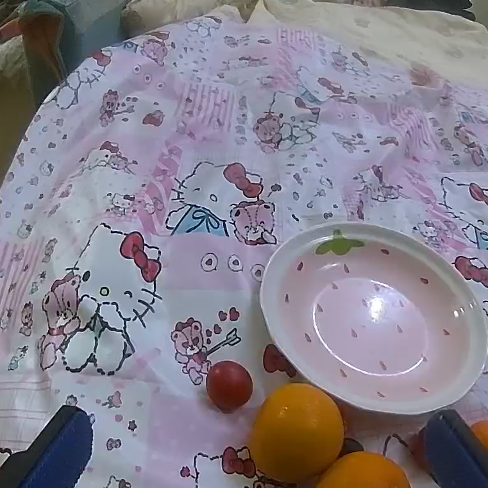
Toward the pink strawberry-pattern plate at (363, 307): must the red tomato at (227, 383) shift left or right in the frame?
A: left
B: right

B

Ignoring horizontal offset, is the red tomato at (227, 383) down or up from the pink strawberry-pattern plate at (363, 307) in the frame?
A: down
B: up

A

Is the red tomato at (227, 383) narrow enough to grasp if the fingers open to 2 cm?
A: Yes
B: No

B

